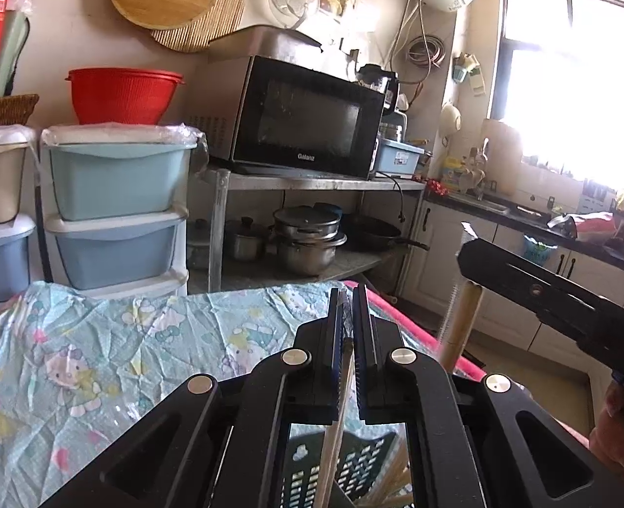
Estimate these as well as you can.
1. Give the depth of the spot at pixel 495,227 relative to the camera.
Options: 19 inches | 50 inches | 31 inches
50 inches
2. Give the depth of the spot at pixel 234,122 relative to the camera.
Options: 48 inches | 25 inches
25 inches
3. Give the depth of the spot at pixel 454,232 relative to the camera.
Options: 31 inches | 184 inches | 102 inches | 56 inches
56 inches
4. Give the depth of the spot at pixel 565,230 relative to the camera.
Options: 70 inches | 43 inches | 113 inches
43 inches
5. Give the depth of the spot at pixel 389,92 relative to the camera.
Options: 40 inches | 87 inches
40 inches
6. Give the depth of the spot at pixel 126,309 relative to the camera.
Options: 8 inches | 12 inches | 18 inches | 5 inches
18 inches
7. depth from camera for the spot at pixel 568,371
Options: 43 inches | 29 inches
43 inches
8. How much distance lies between the spot at pixel 234,122 and the spot at pixel 495,227, point to point?
Options: 33 inches | 50 inches
50 inches
